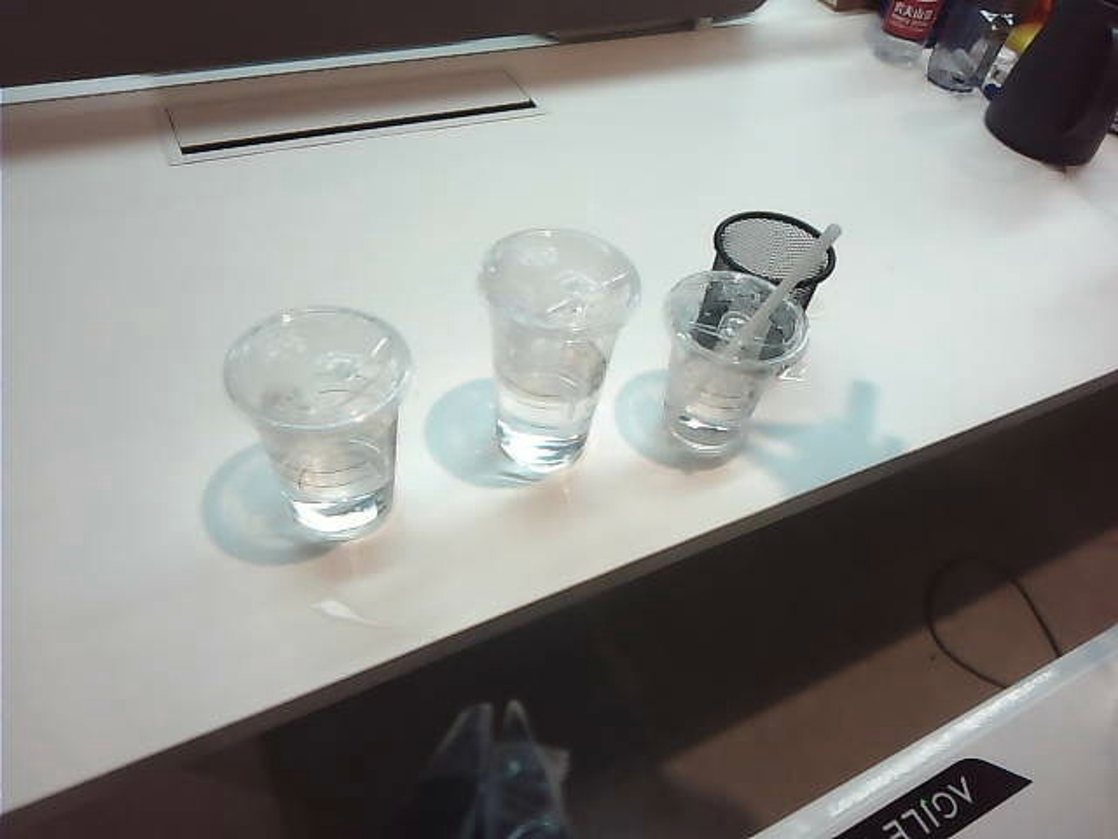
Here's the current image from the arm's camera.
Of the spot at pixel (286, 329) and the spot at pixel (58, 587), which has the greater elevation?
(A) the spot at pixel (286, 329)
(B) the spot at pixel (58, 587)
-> A
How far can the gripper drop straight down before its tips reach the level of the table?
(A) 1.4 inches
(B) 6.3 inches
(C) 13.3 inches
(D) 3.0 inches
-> C
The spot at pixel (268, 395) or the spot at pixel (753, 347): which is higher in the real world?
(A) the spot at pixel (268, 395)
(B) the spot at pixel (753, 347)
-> A
